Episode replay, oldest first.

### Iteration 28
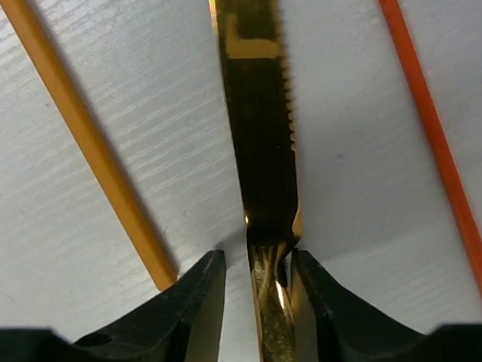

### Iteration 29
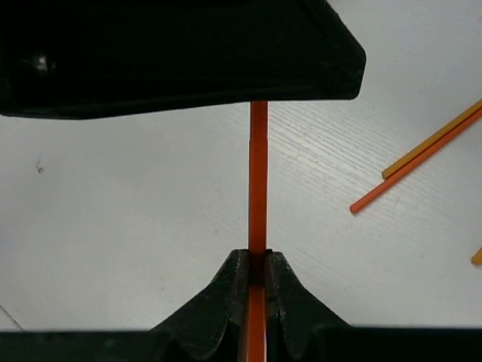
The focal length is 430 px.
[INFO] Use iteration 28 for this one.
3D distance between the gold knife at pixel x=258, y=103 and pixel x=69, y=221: 3 inches.
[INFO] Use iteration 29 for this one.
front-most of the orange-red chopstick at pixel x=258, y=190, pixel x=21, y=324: The orange-red chopstick at pixel x=258, y=190.

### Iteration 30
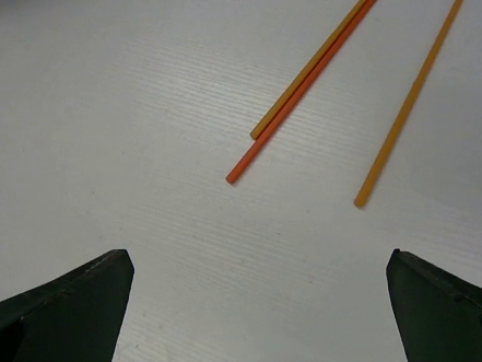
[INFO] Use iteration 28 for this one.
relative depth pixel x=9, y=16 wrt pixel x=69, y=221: -1 inch.
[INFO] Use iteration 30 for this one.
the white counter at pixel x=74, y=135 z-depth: 15 inches.
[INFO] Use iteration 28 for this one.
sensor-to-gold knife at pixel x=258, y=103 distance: 5 inches.
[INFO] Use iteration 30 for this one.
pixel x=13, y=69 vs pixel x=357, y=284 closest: Pixel x=357, y=284.
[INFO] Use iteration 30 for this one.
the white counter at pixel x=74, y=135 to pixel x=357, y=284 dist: 11 inches.
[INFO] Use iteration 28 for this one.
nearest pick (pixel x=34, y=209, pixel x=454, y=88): Pixel x=454, y=88.
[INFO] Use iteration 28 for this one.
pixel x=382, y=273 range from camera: 6 inches.
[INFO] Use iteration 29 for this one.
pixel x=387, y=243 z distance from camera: 13 inches.
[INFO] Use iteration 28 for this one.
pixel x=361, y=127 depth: 5 inches.
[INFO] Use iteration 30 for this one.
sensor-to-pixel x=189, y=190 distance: 14 inches.
